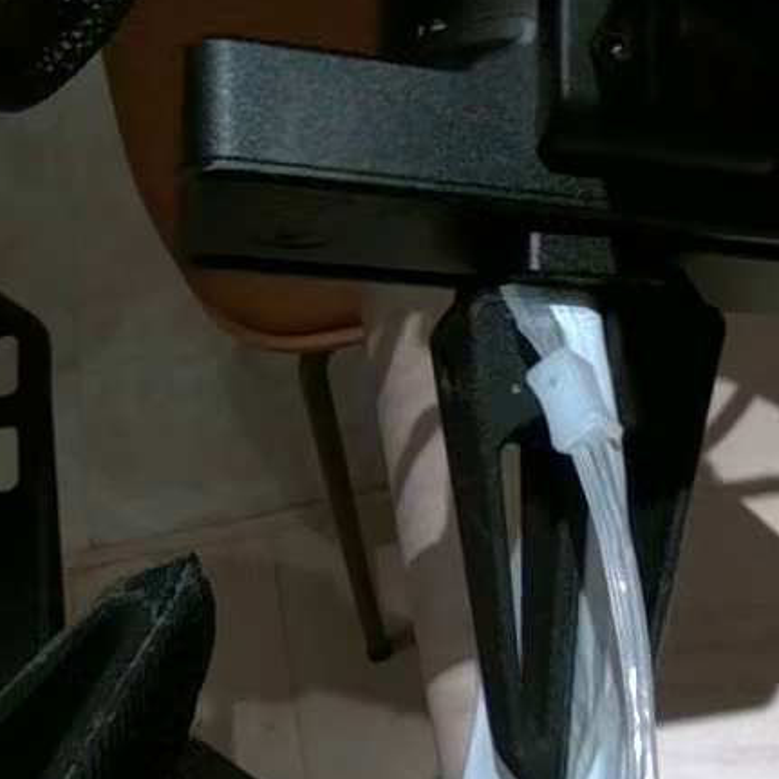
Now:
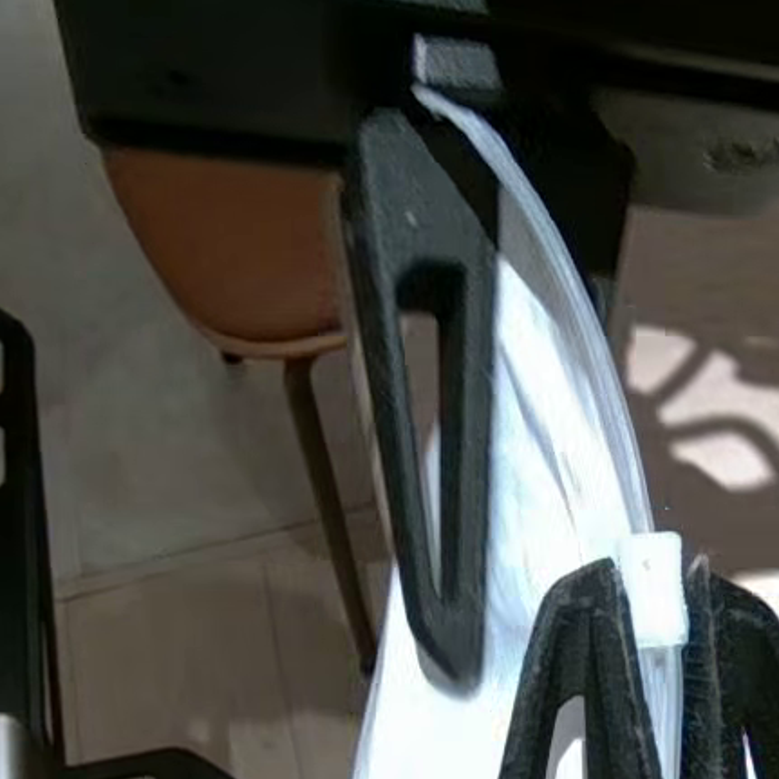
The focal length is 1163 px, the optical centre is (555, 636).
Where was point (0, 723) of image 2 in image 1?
hidden
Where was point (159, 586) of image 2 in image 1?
[166, 562]
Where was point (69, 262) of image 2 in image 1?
[82, 228]
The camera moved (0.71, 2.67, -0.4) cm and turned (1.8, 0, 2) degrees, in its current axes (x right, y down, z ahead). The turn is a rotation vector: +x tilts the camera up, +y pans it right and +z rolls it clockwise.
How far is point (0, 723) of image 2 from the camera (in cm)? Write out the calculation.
Same point in image 1: hidden, so can't triangulate
Depth by eye ≈ 47.4 cm
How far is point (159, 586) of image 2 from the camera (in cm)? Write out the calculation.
Same point in image 1: (166, 562)
Lens distortion: small
With the camera's turn undone = (166, 562) rotated by (-1.8, 0, -2) degrees = (165, 612)
Disparity in y = 612 − 586 = 26 px
Pixels from centre = 612 − 636 = -24 px
Depth = (focal length × move down − pixels from centre × move ahead) / disparity = (1163 × 2.67 − (-24) × (-0.4)) / 26 = (3105.21 − 9.6) / 26 = 3095.61 / 26 = 119.1 cm
